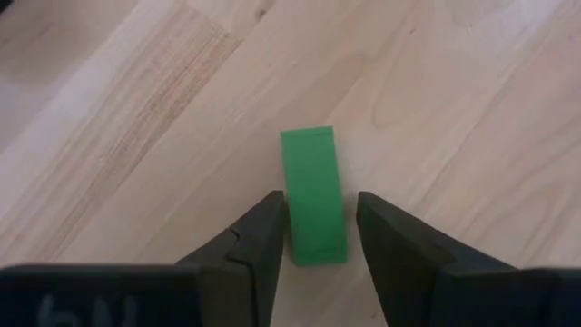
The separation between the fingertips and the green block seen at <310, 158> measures 3.1 cm.
